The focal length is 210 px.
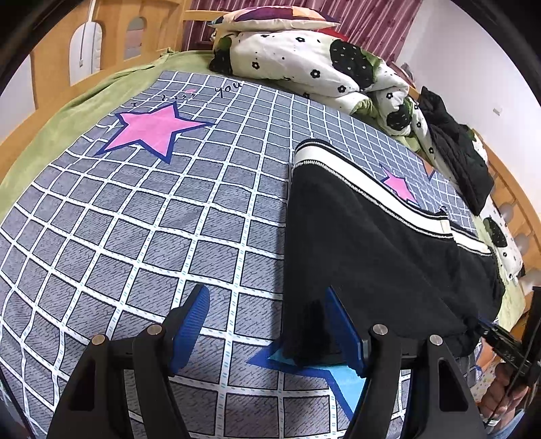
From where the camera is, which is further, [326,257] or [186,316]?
[326,257]

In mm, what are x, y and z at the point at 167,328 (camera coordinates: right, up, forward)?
(-41, -39, 72)

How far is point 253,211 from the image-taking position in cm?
21.1

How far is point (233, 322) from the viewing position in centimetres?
14.0

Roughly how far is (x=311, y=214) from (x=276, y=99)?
1.244 feet

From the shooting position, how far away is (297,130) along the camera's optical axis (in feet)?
1.174

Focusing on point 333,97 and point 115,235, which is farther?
point 333,97

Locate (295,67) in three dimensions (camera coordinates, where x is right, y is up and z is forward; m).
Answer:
(0.074, 0.441, 0.416)

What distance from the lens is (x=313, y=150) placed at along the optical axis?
231mm

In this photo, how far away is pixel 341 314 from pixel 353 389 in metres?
0.103

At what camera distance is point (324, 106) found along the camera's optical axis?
1.481ft

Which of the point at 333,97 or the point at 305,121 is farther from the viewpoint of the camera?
the point at 333,97

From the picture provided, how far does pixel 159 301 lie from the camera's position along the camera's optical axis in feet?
0.437

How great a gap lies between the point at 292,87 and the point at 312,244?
578mm

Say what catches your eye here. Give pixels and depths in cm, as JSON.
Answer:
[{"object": "rumpled spotted duvet", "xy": [304, 68], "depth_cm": 41.3}, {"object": "grey checked bed cover", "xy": [135, 216], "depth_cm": 16.8}]

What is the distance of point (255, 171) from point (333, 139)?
9.30 inches

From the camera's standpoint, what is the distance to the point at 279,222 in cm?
21.3

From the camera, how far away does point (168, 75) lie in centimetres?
35.3
